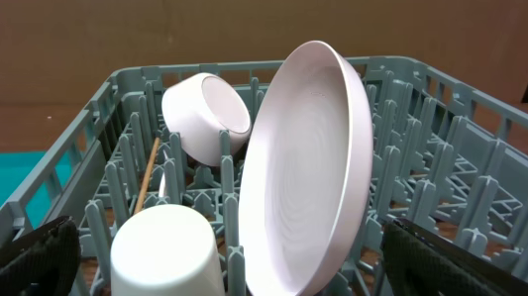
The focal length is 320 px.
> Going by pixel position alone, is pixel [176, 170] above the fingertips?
yep
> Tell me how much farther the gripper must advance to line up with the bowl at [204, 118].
0.243 m
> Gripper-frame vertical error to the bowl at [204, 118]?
down 0.075 m
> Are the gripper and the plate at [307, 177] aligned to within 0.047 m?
nope
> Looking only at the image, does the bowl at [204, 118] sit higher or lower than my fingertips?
higher
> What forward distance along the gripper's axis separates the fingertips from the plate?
0.139 m
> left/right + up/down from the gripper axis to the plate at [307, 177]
right 0.060 m / down 0.078 m
